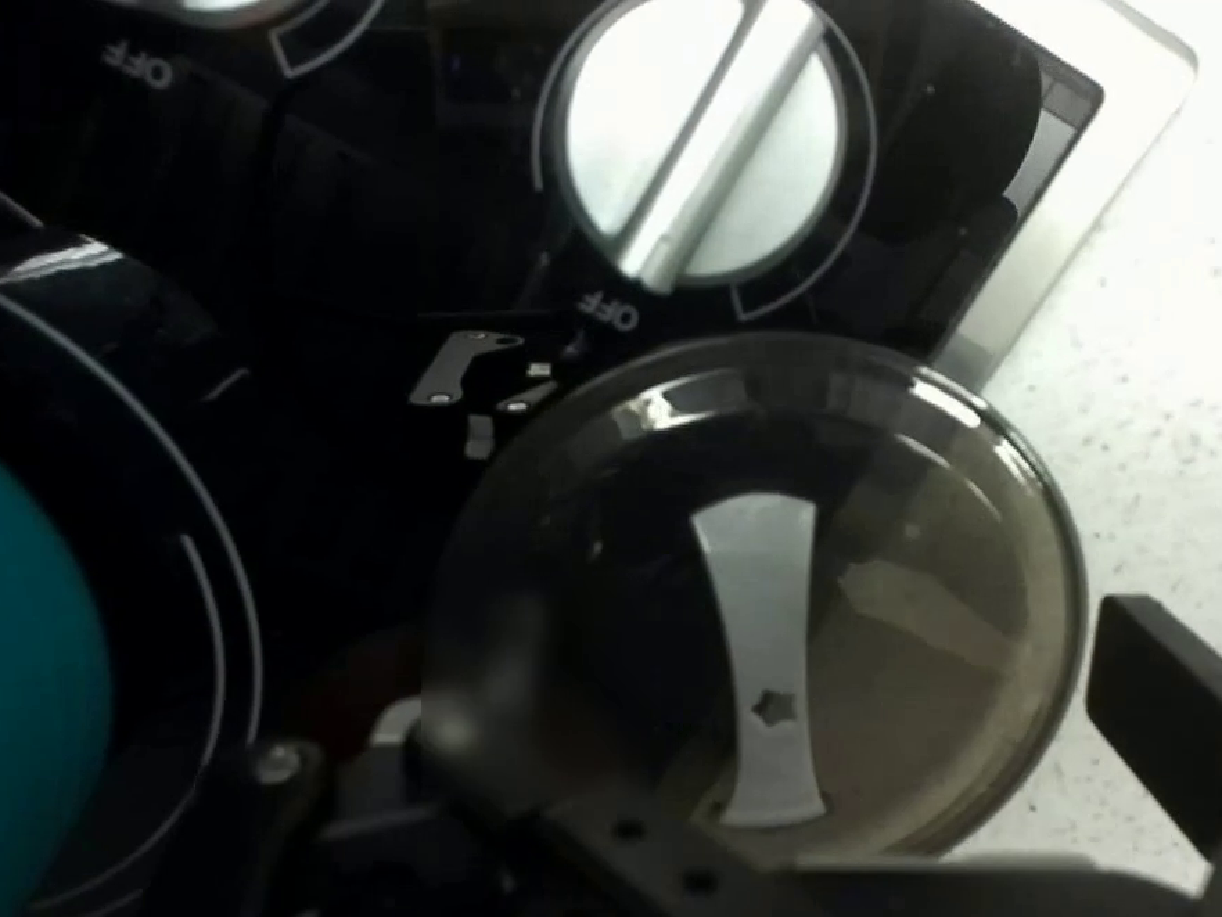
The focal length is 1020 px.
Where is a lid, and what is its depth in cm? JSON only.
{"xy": [761, 572], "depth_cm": 15.9}
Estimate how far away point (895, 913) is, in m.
0.09
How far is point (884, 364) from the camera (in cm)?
15.2
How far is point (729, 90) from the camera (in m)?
0.13
